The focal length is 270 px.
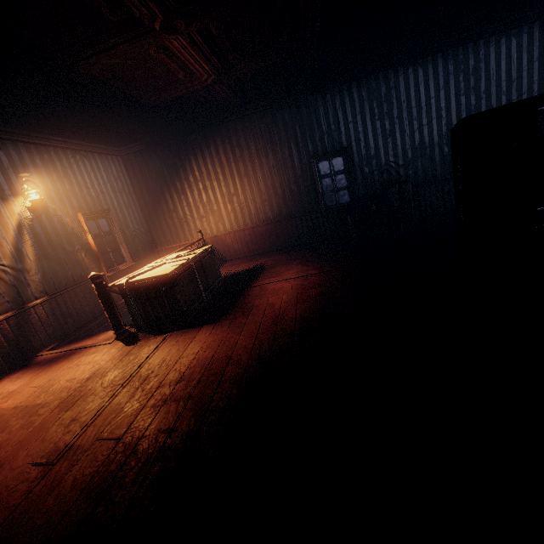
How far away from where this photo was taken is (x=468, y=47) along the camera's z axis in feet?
20.8

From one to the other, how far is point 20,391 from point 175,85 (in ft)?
18.0

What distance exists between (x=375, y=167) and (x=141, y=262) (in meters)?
7.13

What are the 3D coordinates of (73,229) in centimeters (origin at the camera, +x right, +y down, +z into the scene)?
(-440, -95, 603)

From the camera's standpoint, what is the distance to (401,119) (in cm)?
694

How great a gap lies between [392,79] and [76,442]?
29.3ft

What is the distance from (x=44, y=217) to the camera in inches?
214

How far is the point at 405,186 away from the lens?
21.6 ft

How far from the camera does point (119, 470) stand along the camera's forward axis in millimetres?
2010

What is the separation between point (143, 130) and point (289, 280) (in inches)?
219

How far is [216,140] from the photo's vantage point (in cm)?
764

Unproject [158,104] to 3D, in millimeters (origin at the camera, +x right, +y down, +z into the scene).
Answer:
(-2363, -3496, 5664)

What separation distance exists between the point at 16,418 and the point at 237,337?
259cm

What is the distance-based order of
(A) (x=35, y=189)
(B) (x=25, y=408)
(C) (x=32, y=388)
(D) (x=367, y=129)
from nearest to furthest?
(B) (x=25, y=408) < (C) (x=32, y=388) < (A) (x=35, y=189) < (D) (x=367, y=129)

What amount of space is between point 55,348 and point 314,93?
8096 mm

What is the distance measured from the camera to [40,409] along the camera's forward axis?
3.11m

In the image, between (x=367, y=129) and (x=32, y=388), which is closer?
(x=32, y=388)

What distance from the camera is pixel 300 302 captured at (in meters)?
4.13

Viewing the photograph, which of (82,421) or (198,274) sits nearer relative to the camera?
(82,421)

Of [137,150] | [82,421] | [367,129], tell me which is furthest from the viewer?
[137,150]

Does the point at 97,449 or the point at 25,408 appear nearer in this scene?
the point at 97,449

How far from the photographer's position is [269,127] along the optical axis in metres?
7.37

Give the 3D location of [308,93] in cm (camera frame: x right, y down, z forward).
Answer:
(94, -456, 693)
